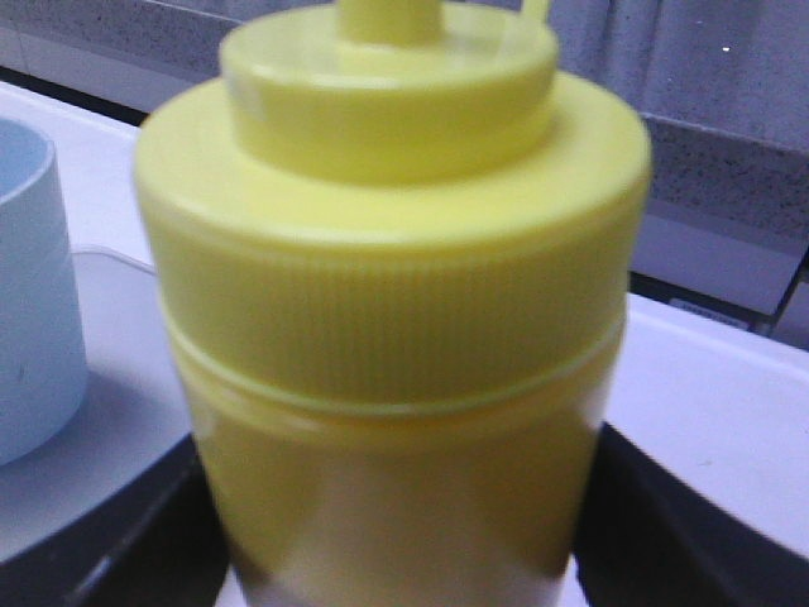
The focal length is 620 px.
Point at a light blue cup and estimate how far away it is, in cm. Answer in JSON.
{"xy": [24, 305], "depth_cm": 16.0}
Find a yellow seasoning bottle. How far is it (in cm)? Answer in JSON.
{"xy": [392, 278], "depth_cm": 5.5}
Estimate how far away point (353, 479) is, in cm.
6.8
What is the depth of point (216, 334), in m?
0.064
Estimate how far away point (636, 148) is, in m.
0.077
